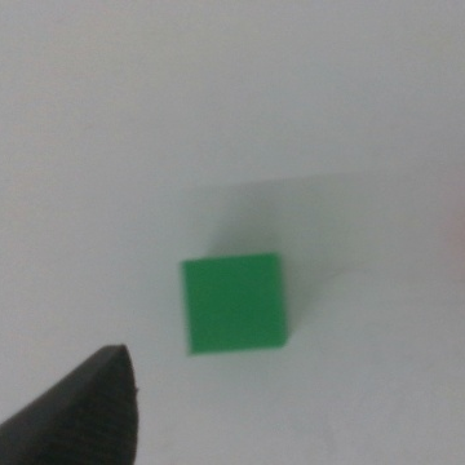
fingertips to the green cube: 7.1 inches
